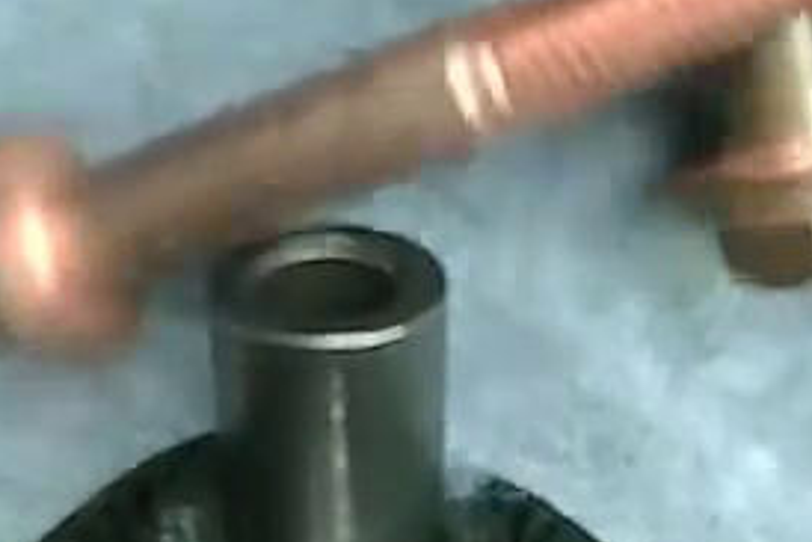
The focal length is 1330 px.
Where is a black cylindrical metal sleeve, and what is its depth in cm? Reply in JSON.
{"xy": [345, 410], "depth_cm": 10.2}
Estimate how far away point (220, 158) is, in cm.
10.8
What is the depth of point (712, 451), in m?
0.127
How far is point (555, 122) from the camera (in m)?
0.114
